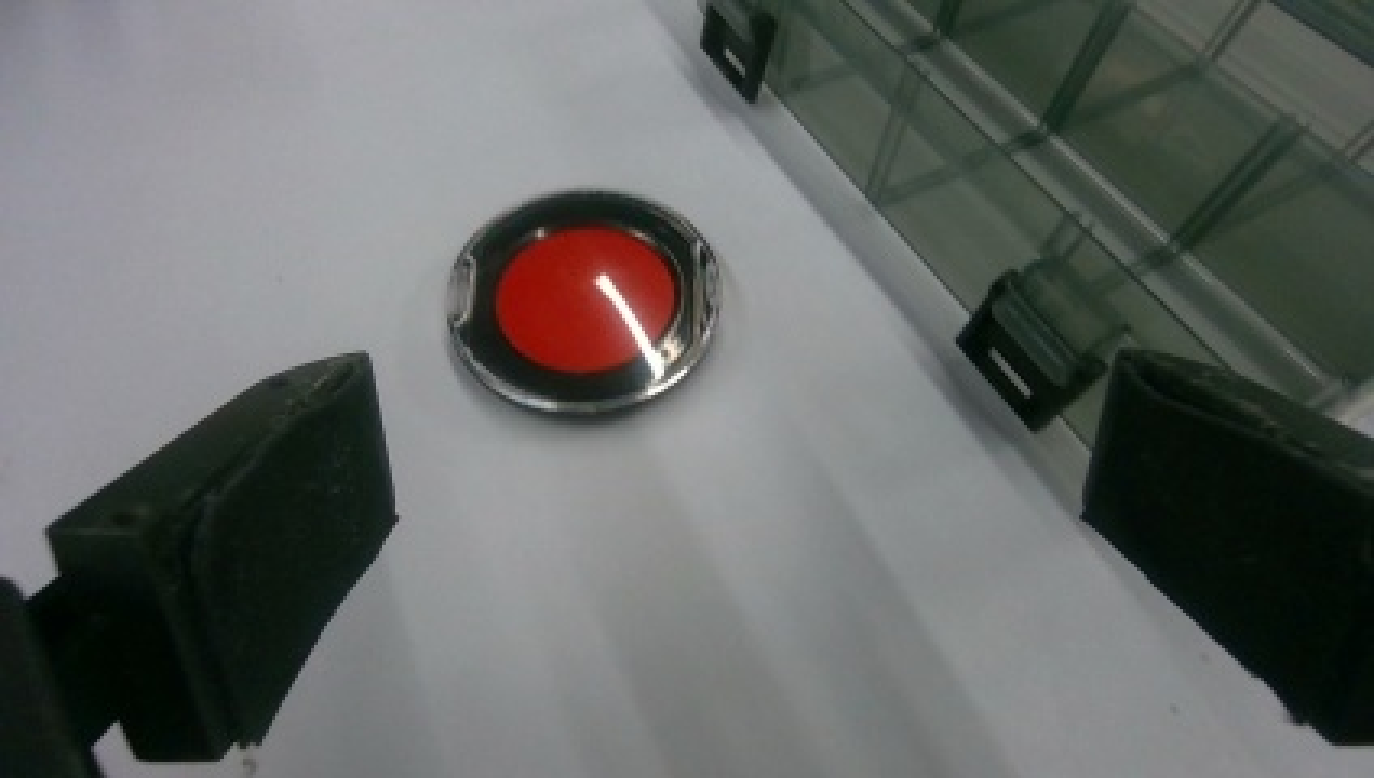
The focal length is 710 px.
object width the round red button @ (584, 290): 0.04 m.
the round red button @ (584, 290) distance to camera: 0.16 m.
